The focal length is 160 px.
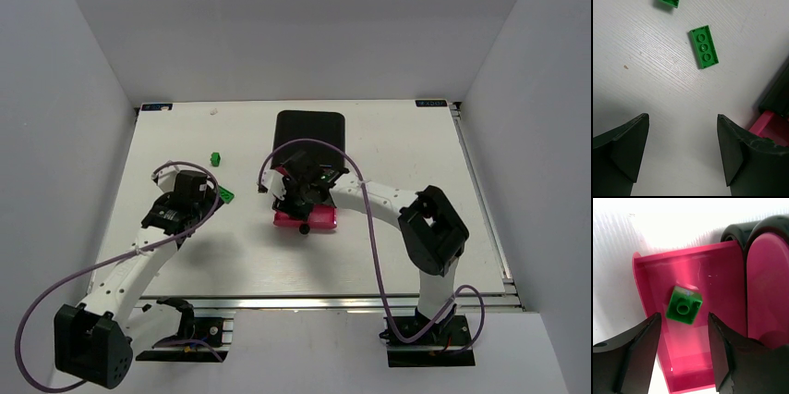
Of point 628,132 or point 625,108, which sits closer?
point 628,132

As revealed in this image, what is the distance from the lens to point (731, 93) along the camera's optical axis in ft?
1.003

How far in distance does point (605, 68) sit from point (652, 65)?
2.56 inches

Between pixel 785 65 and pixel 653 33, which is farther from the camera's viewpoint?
pixel 785 65

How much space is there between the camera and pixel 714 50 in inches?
10.48

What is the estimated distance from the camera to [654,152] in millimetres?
267

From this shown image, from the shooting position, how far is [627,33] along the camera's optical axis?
0.748 feet

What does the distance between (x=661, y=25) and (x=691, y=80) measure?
9.8 centimetres

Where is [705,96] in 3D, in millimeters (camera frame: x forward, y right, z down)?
(287, 26, -2)

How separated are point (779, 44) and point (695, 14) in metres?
0.191

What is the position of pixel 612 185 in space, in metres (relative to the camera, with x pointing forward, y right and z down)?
(0.081, -0.041, 0.046)

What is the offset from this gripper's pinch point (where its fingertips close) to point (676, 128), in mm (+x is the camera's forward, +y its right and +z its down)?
(127, -16, 35)

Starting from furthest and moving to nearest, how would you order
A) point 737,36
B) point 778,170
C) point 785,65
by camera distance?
1. point 785,65
2. point 737,36
3. point 778,170

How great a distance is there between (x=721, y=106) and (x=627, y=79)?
0.560 feet

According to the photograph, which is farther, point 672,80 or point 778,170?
point 672,80

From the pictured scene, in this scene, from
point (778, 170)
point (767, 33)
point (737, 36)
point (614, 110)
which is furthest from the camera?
point (767, 33)

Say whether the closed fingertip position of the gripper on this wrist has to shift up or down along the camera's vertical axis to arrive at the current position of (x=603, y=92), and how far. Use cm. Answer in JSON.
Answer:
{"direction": "up", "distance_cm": 2.6}

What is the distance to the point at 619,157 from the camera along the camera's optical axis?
0.287 ft

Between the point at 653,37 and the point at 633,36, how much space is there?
2.8cm

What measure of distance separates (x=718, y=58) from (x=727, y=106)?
0.091 m

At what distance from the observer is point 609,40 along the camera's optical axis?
22.1 centimetres

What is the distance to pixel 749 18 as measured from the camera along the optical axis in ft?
0.972

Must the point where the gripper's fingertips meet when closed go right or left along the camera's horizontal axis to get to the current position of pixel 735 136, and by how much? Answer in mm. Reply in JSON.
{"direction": "right", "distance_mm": 34}

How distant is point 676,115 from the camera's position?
272mm

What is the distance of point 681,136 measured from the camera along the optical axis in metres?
0.281

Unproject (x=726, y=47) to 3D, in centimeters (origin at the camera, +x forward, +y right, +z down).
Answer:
(28.7, 6.2, -9.0)

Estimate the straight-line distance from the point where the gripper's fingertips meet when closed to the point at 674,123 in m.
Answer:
0.128
